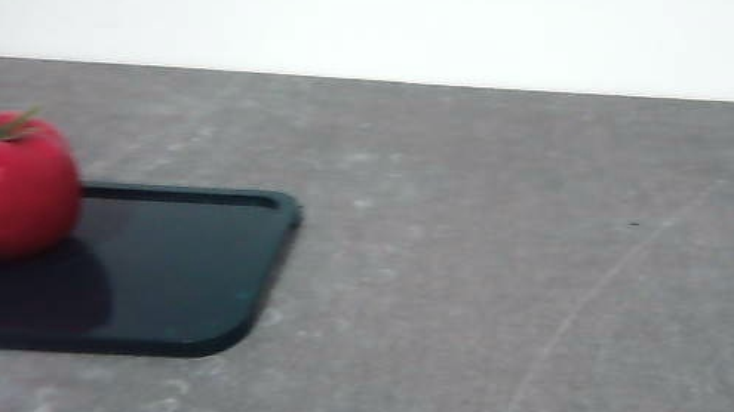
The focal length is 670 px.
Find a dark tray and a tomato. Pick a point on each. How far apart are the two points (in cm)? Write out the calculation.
Dark tray: pixel (160, 271), depth ≈ 36.4 cm
Tomato: pixel (25, 171), depth ≈ 33.7 cm
Offset across the image ≈ 7.4 cm
Depth offset = 36.4 - 33.7 = 2.7 cm
Distance = √(offset across the image² + depth offset²) = √(7.4² + 2.7²) = 7.9 cm
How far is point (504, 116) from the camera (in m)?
0.629
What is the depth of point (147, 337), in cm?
31.3
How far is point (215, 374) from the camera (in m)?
0.306
